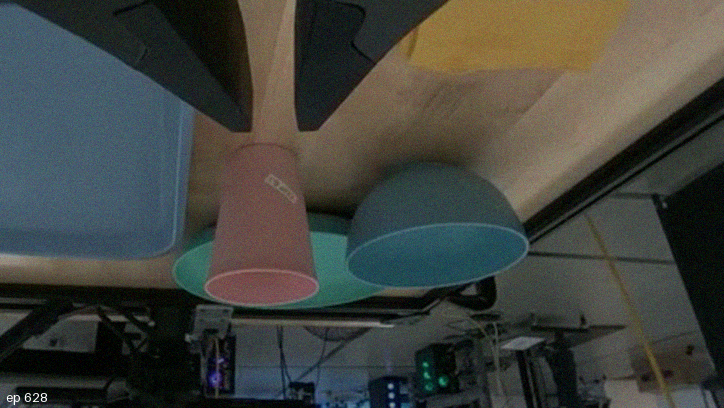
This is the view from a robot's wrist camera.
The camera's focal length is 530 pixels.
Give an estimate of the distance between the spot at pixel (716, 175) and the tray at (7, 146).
Approximately 112.8 inches
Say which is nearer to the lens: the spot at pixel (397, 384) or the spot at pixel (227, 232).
The spot at pixel (227, 232)
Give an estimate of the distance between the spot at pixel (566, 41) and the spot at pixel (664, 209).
Approximately 113.0 inches
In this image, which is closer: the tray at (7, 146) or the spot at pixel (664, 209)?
The tray at (7, 146)
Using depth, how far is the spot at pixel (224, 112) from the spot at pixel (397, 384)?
Approximately 215.1 inches
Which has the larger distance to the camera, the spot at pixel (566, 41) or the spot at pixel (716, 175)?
The spot at pixel (716, 175)
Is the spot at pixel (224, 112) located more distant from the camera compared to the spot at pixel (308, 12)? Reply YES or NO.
YES
